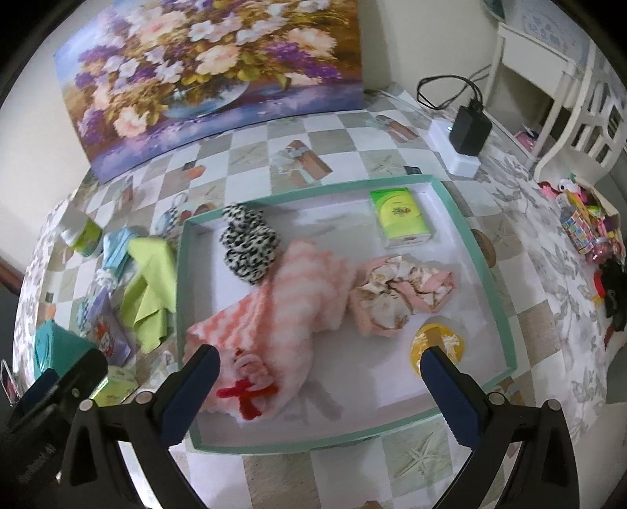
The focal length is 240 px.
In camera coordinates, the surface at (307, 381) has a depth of 0.193 m.
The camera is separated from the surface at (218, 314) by 0.206 m.
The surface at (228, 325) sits 0.200 m from the camera.
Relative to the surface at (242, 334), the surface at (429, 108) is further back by 0.190 m.
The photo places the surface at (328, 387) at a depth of 0.190 m.
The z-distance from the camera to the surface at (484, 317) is 0.201 m.
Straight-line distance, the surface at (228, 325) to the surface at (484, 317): 0.250 m.
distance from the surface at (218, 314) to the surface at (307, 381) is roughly 0.100 m
